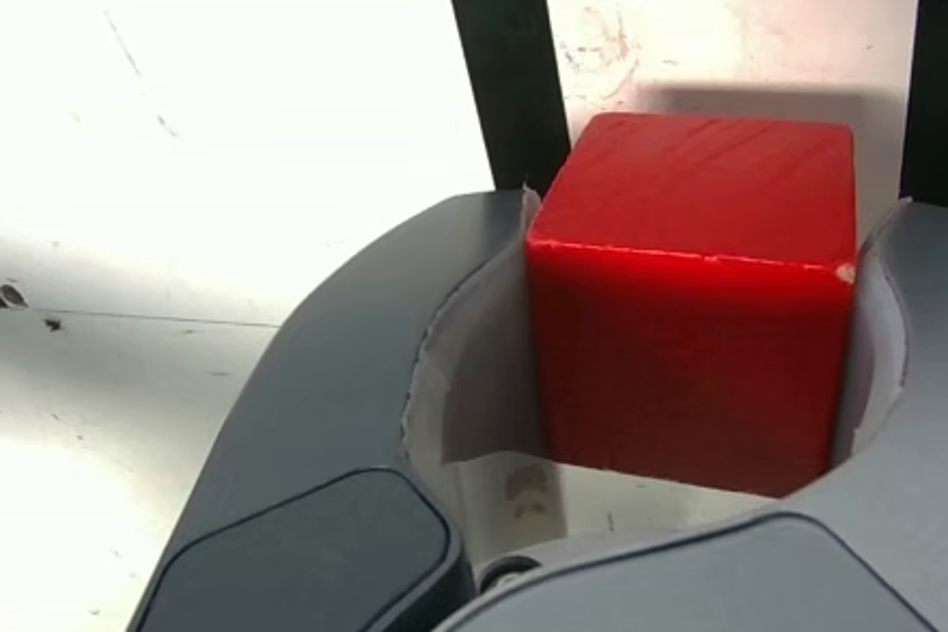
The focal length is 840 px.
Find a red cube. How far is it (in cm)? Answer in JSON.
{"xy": [690, 242], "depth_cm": 10.7}
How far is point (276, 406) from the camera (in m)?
0.087
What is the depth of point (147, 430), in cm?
28.0
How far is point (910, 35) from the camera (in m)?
0.137
